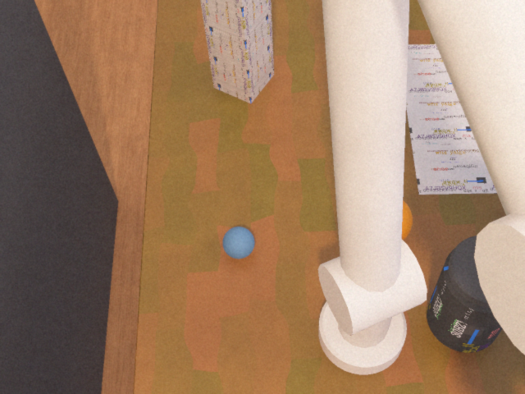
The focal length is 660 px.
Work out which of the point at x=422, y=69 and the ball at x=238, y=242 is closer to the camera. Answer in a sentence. When the point at x=422, y=69 and the ball at x=238, y=242 are compared by distance to the camera, the closer is the ball at x=238, y=242.
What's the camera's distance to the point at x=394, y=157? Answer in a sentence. Along the camera's viewing axis, the point at x=394, y=157 is 21.4 inches out.
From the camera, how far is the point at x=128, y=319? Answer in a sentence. The point at x=128, y=319 lies at roughly 71.3 inches from the camera.
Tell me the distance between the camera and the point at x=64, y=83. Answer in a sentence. Seen from the camera, the point at x=64, y=83 lies at a depth of 61.1 inches.
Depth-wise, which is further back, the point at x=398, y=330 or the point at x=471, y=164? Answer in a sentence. Between the point at x=398, y=330 and the point at x=471, y=164, the more distant from the lens is the point at x=471, y=164.
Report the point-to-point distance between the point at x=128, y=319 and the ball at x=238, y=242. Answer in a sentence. The Euclidean distance from the point at x=128, y=319 to the ball at x=238, y=242 measures 41.2 inches.
